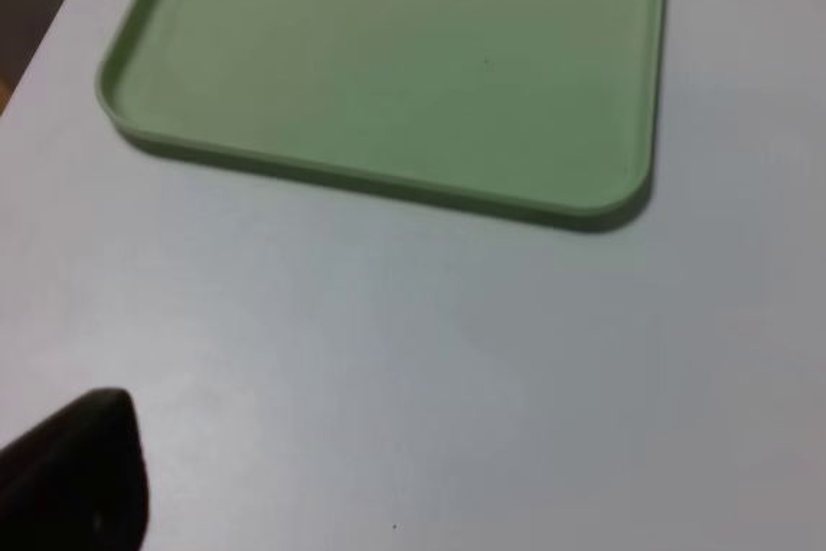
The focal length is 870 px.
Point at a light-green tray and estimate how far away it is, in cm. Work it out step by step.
Location: (404, 36)
Edges: (128, 13), (659, 55)
Size in the image = sqrt((659 - 128)^2 + (55 - 13)^2) = 533 px
Physical size: about 24.9 cm
Distance = focal length * physical size / size in the image = 870 * 24.9 / 533 = 40.6 cm
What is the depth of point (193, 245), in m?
0.366
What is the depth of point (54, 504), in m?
0.092
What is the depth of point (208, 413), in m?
0.332
